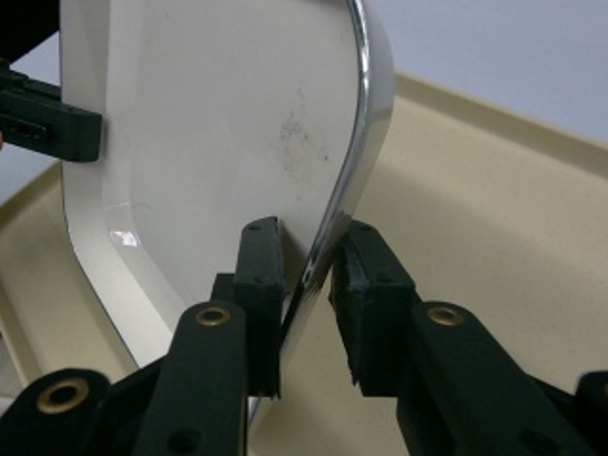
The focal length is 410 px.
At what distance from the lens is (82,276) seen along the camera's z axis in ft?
0.775

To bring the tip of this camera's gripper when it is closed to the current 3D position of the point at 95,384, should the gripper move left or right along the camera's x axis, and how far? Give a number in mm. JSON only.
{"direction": "left", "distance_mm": 29}

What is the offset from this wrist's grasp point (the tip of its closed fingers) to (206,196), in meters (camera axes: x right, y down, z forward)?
(-0.034, -0.017, 0.028)

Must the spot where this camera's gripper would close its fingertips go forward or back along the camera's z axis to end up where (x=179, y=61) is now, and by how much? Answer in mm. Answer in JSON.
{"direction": "forward", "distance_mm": 28}

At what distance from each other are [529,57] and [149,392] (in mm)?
275

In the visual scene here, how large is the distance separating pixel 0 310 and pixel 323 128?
23.3 cm

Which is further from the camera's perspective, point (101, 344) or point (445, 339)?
point (101, 344)

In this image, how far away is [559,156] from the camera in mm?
205

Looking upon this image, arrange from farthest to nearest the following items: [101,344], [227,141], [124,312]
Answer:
1. [101,344]
2. [124,312]
3. [227,141]

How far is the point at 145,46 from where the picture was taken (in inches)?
6.16

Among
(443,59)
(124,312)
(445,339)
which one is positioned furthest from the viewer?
(443,59)

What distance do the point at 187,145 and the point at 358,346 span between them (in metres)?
0.100

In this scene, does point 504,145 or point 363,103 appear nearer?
point 363,103

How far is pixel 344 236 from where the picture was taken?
9.2 centimetres

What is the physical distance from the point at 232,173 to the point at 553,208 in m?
0.151

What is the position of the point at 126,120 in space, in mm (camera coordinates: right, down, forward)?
(-75, -45, 168)

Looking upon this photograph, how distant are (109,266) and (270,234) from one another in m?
0.129

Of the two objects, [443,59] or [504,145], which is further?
[443,59]

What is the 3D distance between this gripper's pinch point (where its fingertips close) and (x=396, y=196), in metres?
0.117

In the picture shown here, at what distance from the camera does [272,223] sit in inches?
3.88

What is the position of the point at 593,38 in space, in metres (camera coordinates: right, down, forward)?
(0.164, -0.108, 0.248)

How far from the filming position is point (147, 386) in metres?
0.063

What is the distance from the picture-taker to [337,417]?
0.548ft

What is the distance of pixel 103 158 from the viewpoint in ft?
0.610

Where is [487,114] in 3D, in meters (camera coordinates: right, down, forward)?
(0.095, -0.059, 0.222)

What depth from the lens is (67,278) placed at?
238mm

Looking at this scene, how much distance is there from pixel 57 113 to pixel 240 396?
16.1cm
